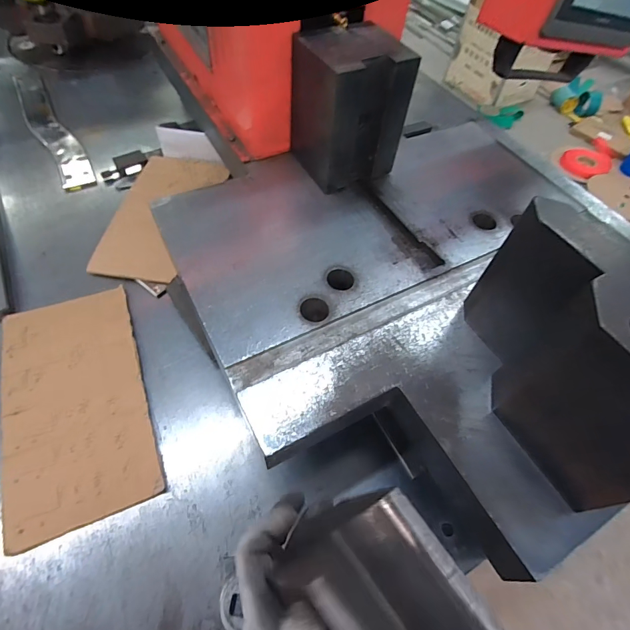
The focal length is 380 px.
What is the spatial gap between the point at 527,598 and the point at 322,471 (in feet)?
3.753

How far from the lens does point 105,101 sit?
95.1cm

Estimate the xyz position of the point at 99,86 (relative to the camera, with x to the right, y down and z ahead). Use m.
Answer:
(-0.562, -0.597, 1.000)

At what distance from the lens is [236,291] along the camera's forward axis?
0.447 meters

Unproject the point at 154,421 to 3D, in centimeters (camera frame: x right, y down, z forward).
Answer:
(-21.0, 13.9, 50.0)

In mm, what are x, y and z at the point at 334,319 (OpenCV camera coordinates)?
(22, 5, 436)

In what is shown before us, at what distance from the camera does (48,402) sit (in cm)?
50.3

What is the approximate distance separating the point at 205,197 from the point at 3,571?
489 millimetres

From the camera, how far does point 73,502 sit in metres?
0.440

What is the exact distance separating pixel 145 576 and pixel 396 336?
1.233 feet

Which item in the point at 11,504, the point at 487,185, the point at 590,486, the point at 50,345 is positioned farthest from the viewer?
the point at 487,185

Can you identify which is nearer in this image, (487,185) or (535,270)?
(535,270)

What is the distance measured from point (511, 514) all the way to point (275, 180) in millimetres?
503

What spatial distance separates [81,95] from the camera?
3.146ft

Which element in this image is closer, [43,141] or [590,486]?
[590,486]

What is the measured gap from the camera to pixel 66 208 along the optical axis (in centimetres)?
73.1

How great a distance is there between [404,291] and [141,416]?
37.4 cm

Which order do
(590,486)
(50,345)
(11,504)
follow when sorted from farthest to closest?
(50,345), (11,504), (590,486)

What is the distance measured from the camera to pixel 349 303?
449mm

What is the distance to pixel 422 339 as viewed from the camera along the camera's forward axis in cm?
42.7

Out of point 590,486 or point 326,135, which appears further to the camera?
point 326,135

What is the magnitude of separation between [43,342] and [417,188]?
594mm

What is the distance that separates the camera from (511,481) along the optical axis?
0.351m
